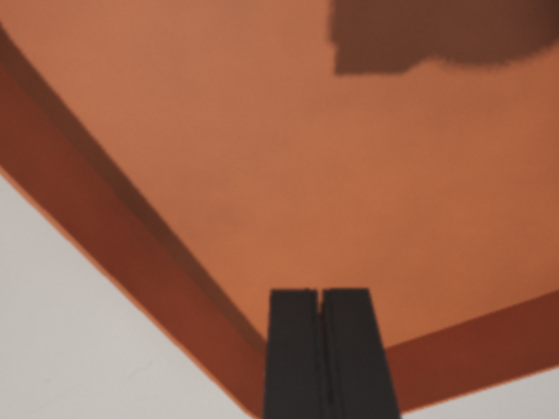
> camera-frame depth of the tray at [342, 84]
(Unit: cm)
18.5 cm
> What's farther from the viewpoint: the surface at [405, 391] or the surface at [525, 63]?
the surface at [405, 391]
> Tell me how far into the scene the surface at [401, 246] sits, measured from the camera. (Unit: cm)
23.3 cm
